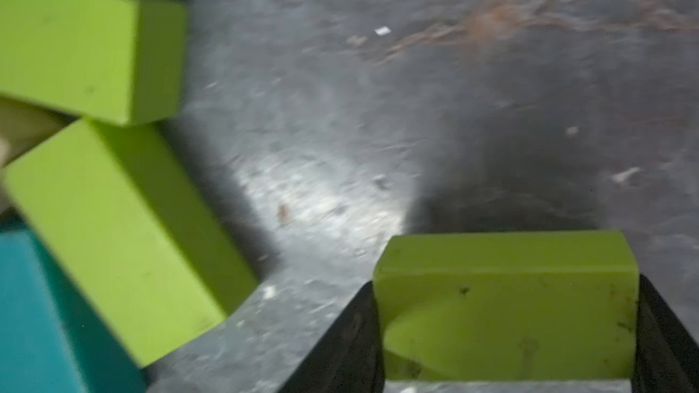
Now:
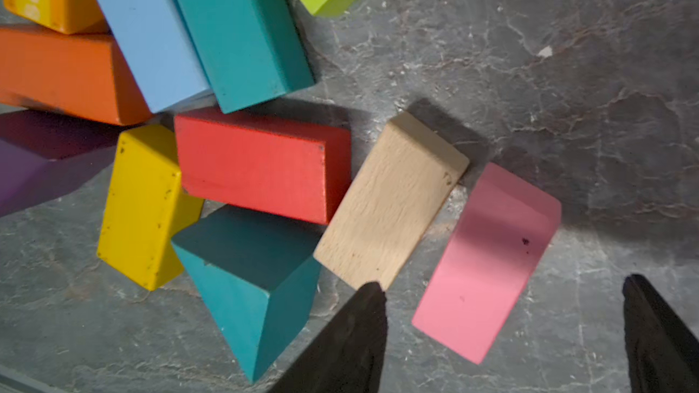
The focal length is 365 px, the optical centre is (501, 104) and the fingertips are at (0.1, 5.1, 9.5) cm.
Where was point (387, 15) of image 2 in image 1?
[243, 334]
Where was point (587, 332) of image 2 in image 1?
out of view
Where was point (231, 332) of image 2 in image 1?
out of view
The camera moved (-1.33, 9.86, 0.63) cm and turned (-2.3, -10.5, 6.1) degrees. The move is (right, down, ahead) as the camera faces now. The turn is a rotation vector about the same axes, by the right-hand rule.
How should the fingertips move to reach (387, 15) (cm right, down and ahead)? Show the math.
Match in image 1: (243, 334)
Lens distortion: small
With the camera's turn undone = (243, 334) rotated by (2.3, 10.5, -6.1) degrees = (358, 313)
Shift in y = 313 − 15 = 298 px
Pixels from centre = 313 − 104 = 209 px
Depth = (focal length × move down − pixels from centre × move ahead) ÷ shift = (365 × 9.86 − 209 × 0.63) ÷ 298 = (3598.9 − 131.67) ÷ 298 = 3467.23 ÷ 298 = 11.6 cm
Right of the camera ≈ -3.6 cm
Down from the camera ≈ -2.6 cm
Offset = (right, down, depth) − fingertips = (-3.6, -2.6, 11.6) − (0.1, 5.1, 9.5) = (-3.7, -7.7, 2.1) cm
Would the fingertips close on that exact spot? no
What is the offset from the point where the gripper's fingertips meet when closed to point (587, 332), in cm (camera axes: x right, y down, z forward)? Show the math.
Match in image 1: out of view, so can't triangulate
Estimated depth ≈ 13.4 cm
Right of the camera ≈ 3.1 cm
Down from the camera ≈ 7.8 cm
Offset = (right, down, depth) − fingertips = (3.1, 7.8, 13.4) − (0.1, 5.1, 9.5) = (3.0, 2.7, 3.9) cm
Would the fingertips close on that exact spot? no
